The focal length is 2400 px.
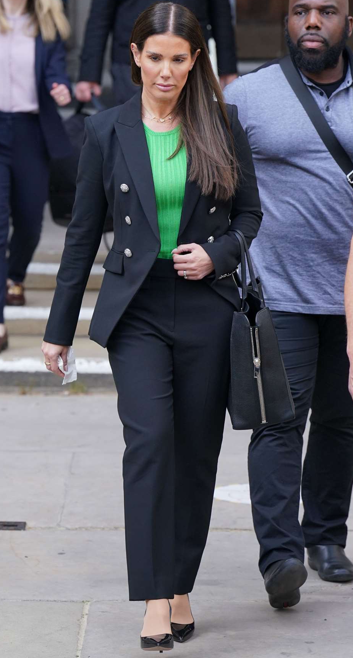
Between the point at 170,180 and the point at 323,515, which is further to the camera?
the point at 323,515

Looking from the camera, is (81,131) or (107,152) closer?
(107,152)

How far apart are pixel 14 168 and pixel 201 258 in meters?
6.63

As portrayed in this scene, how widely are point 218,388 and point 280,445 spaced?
2.44ft

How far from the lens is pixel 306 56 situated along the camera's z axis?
26.5 feet

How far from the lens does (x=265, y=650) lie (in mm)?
7387

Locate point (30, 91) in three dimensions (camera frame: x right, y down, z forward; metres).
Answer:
(-0.80, -1.31, 13.20)

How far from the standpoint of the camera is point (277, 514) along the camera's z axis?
7868mm

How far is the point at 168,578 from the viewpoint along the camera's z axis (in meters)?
7.02

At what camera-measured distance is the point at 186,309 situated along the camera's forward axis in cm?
714

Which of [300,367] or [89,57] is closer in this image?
[300,367]

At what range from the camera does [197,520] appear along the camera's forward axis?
7.47 metres

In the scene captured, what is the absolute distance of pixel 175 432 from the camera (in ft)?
24.1

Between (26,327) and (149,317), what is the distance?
7935 mm

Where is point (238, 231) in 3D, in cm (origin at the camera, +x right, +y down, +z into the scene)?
(19, -30, 735)

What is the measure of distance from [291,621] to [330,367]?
100 centimetres

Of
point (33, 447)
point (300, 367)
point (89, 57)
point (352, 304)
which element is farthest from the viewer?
point (89, 57)

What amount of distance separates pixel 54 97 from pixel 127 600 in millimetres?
5452

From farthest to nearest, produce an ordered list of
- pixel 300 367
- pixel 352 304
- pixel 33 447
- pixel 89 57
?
pixel 89 57, pixel 33 447, pixel 300 367, pixel 352 304

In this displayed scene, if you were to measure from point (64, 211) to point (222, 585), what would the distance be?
6688 mm

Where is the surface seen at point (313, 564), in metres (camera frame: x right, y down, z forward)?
(0.50, 0.86, 8.72)

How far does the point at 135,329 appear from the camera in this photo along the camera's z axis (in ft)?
23.5

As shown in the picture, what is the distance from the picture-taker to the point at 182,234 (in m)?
7.10
